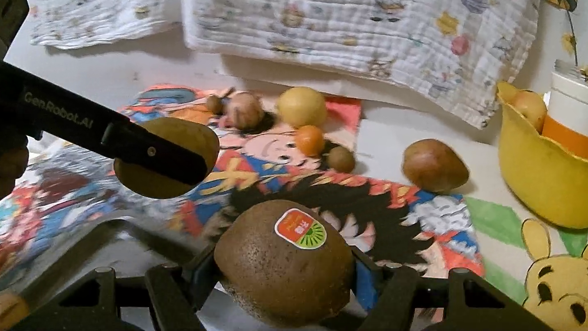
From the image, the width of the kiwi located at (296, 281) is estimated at 0.05 metres.
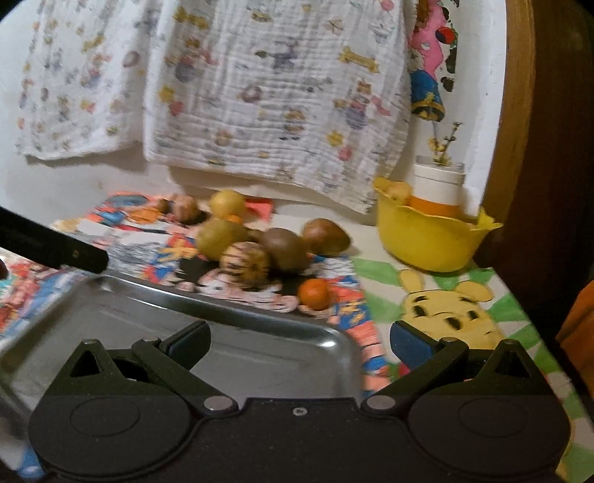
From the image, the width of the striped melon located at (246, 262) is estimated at 0.06 metres.
